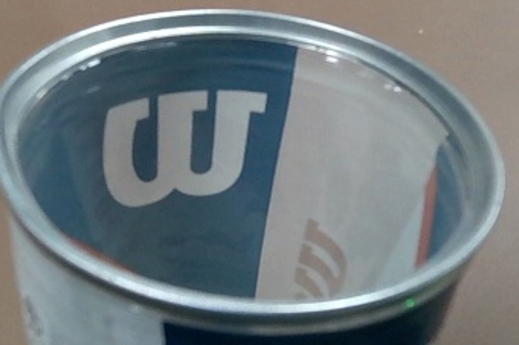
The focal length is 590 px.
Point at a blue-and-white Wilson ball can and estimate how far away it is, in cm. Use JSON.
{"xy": [248, 238], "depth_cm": 16.6}
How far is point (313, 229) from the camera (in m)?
0.160
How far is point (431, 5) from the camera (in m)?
0.597
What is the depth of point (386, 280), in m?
0.145
